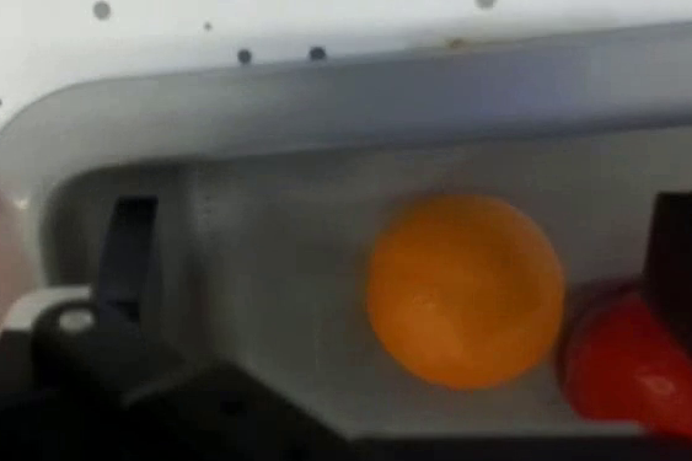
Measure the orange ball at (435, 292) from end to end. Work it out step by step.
Actual span ≈ 3.6 cm
Endpoints: (366, 292), (563, 292)
Span in pixels = 563 - 366 = 197 px
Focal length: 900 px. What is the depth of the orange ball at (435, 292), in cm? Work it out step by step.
Distance = focal length · actual span / span in pixels = 900 · 3.6 / 197 = 16.4 cm
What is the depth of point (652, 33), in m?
0.13
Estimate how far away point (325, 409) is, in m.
0.21
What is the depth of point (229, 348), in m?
0.21
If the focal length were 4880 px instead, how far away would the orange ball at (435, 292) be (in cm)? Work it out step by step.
Distance = focal length · actual span / span in pixels = 4880 · 3.6 / 197 = 89.2 cm
